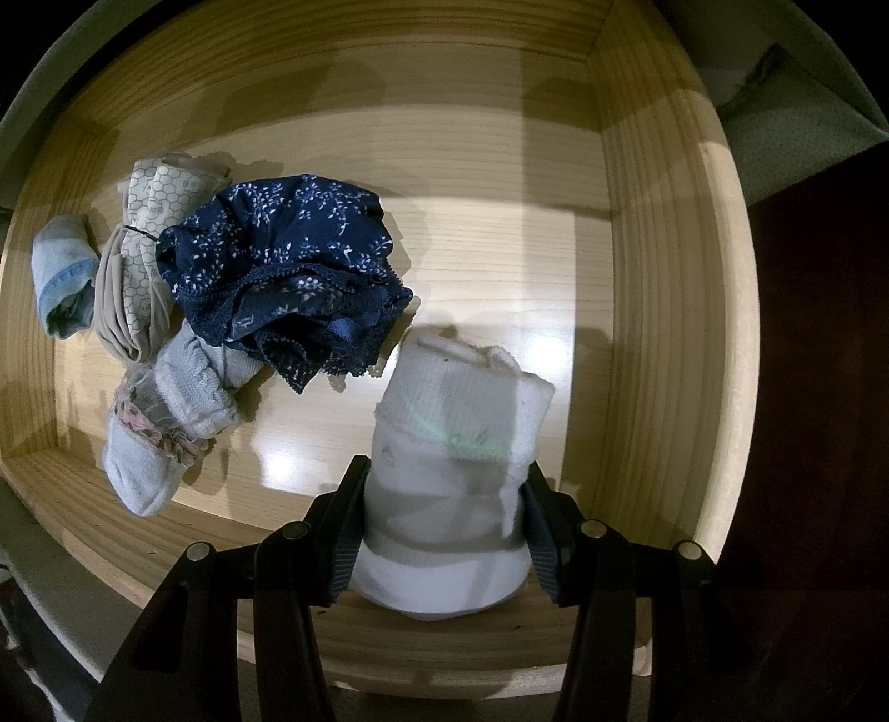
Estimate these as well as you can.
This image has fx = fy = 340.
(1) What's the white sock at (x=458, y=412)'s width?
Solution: 4.5 cm
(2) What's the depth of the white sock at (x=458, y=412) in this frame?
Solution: 9.5 cm
